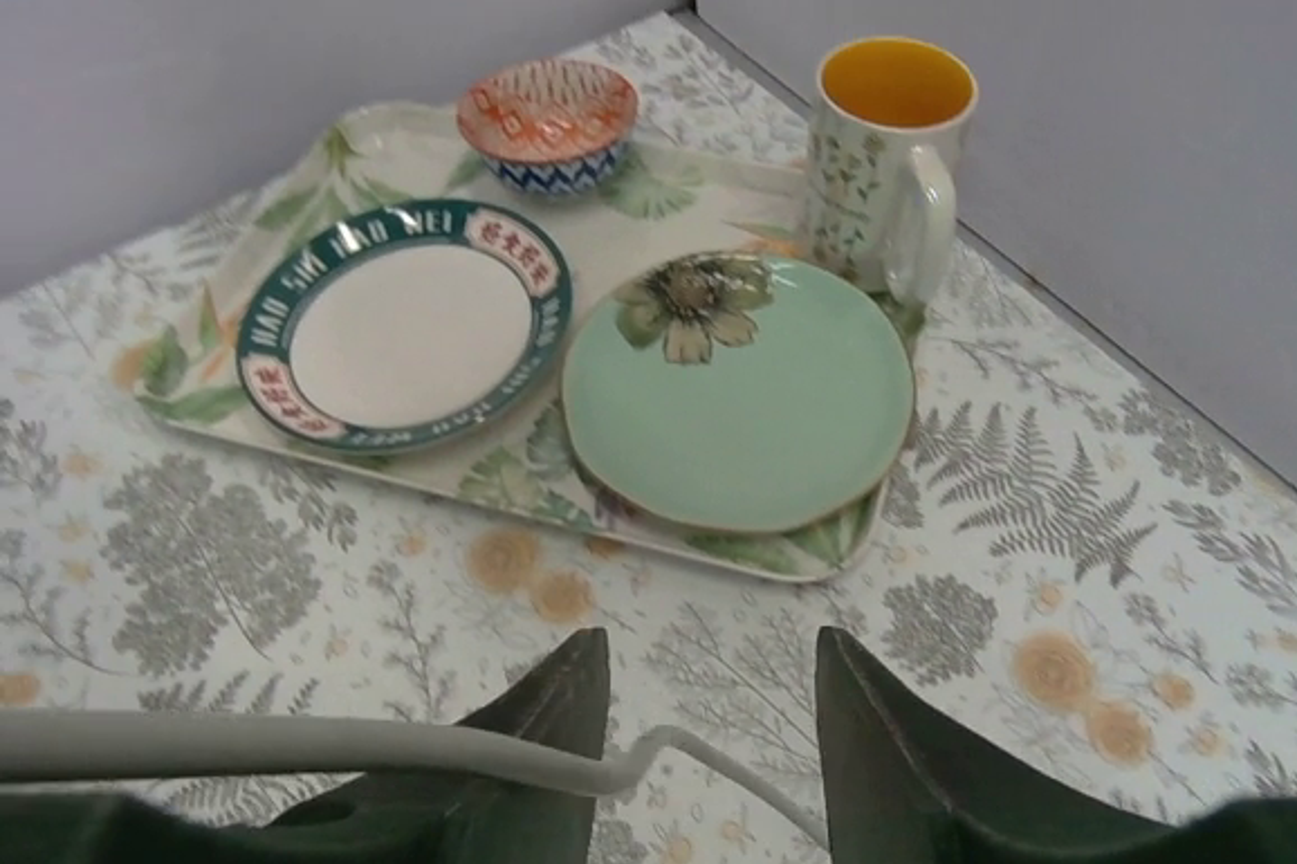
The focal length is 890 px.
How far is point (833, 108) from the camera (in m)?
0.462
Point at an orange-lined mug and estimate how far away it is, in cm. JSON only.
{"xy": [894, 95], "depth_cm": 50.9}
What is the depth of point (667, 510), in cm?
45.5
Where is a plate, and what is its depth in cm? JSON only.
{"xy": [407, 326], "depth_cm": 53.8}
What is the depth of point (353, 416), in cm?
50.3
